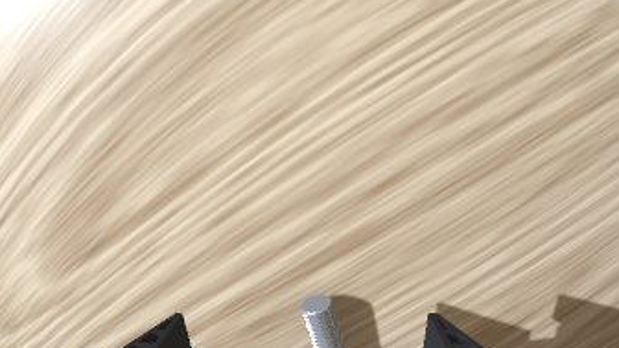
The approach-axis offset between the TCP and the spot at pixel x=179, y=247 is 8.6 centimeters.
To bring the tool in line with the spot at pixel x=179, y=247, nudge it left.
